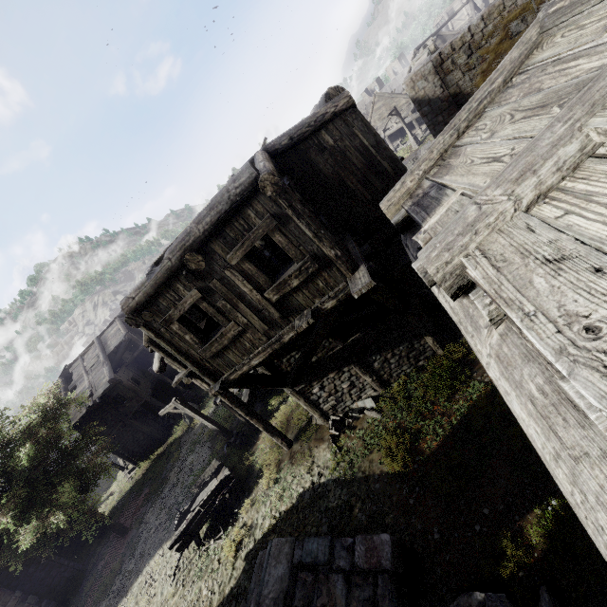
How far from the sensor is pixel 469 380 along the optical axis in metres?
8.40

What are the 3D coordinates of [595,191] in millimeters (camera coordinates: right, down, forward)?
(1393, -537, 1449)

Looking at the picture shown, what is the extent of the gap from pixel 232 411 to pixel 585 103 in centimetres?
1559

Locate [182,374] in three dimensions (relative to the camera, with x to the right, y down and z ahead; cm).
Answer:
(-420, 246, 1055)

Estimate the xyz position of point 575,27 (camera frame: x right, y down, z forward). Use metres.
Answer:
(2.35, -2.39, 2.63)

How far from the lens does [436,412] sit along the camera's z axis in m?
8.51

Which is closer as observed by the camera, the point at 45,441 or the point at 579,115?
the point at 579,115

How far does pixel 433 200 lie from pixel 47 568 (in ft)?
97.9

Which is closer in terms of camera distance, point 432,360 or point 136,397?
point 432,360

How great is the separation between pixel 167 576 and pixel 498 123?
704 inches

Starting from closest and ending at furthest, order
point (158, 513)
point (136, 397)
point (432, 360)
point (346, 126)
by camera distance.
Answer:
point (346, 126) → point (432, 360) → point (158, 513) → point (136, 397)

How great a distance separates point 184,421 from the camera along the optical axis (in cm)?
2334

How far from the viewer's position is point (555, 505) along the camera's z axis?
5.20 metres

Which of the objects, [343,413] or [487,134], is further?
[343,413]

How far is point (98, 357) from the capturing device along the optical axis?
85.0ft

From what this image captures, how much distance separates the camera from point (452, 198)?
2.68 m

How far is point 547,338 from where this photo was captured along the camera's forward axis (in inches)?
46.1

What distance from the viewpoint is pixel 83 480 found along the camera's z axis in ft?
52.9

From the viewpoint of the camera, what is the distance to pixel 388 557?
18.8 ft

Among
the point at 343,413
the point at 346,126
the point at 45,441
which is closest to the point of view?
the point at 346,126

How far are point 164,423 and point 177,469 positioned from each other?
8837mm

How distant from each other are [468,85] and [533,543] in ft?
51.5

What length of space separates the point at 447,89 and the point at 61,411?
25.8 meters
